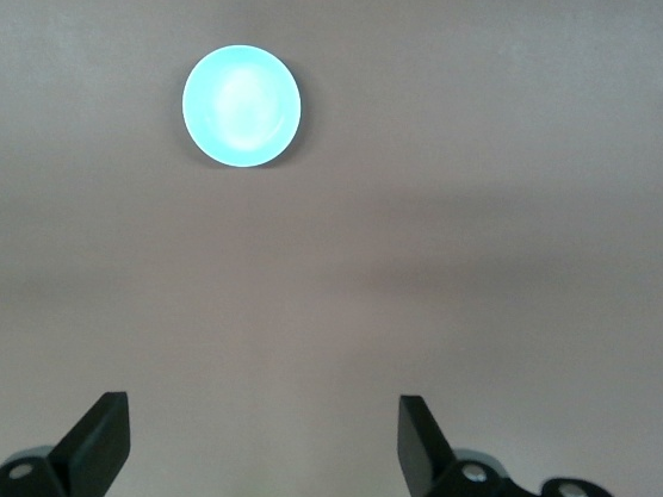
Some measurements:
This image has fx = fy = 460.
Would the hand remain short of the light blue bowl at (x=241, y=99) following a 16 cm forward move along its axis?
yes

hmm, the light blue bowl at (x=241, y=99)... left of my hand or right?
left

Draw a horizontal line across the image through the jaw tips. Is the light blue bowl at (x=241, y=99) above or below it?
above

